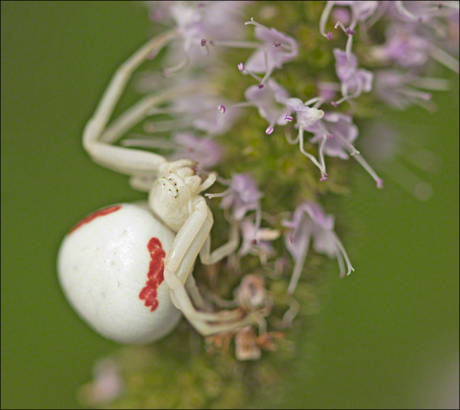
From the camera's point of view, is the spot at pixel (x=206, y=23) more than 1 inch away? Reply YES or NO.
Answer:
YES
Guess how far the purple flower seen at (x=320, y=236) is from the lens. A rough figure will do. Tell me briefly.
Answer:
Its depth is about 2 inches.
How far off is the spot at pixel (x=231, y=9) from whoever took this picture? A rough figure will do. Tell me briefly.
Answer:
Maybe 2 inches.
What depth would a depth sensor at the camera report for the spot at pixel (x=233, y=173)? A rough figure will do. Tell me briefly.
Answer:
Maybe 2 inches.
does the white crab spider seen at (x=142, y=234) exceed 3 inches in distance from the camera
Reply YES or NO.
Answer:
NO
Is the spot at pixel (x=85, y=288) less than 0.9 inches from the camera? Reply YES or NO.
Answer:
NO
